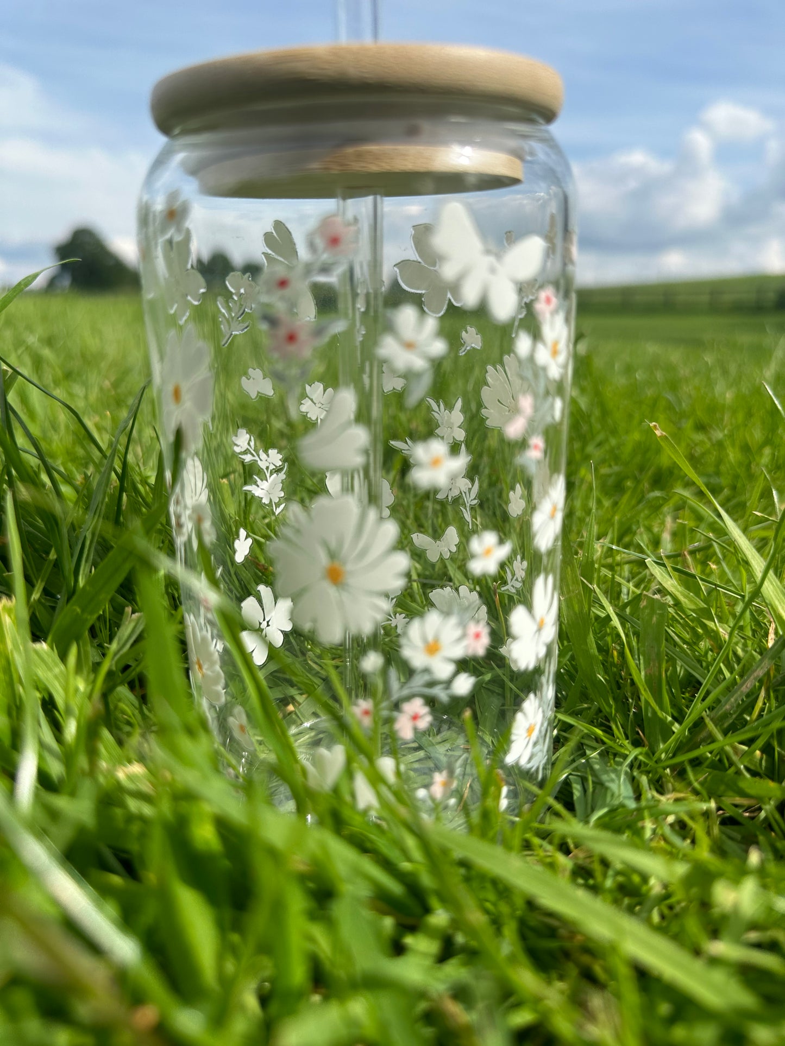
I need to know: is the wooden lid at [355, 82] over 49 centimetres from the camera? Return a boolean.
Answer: False
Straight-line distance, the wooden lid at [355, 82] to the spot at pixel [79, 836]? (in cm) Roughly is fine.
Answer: 12 centimetres
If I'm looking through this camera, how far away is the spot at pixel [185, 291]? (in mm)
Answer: 245 millimetres
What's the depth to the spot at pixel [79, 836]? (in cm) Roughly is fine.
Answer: 19 centimetres
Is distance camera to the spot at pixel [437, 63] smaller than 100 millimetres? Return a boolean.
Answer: False
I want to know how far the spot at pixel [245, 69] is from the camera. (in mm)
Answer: 202 millimetres
